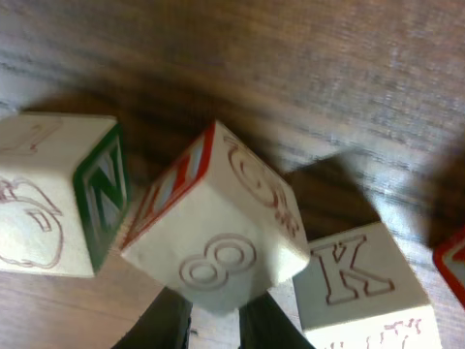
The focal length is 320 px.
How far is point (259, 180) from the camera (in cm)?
7.7
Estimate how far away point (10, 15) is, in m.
0.073
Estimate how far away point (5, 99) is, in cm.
8.4
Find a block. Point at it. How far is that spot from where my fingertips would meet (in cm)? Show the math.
Where the fingertips would meet: pixel (212, 289), depth ≈ 9.5 cm
Block: pixel (29, 182), depth ≈ 6.0 cm
Ahead = object depth - fingertip depth = 6.0 - 9.5 = -3.5 cm
Right of the fingertips ≈ -3.5 cm
Down from the fingertips ≈ -3.3 cm
Straight-line distance = sqrt(ahead^2 + right^2 + down^2) = sqrt((-3.5)^2 + (-3.5)^2 + (-3.3)^2) = 5.9 cm
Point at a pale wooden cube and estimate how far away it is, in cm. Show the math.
Location: (365, 309)
Edge pixels: (298, 309), (419, 282)
Size in pixels = sqrt((419 - 298)^2 + (309 - 282)^2) = 124 px
Actual size ≈ 2.9 cm
Depth = focal length * actual size / size in pixels = 320 * 2.9 / 124 = 7.5 cm
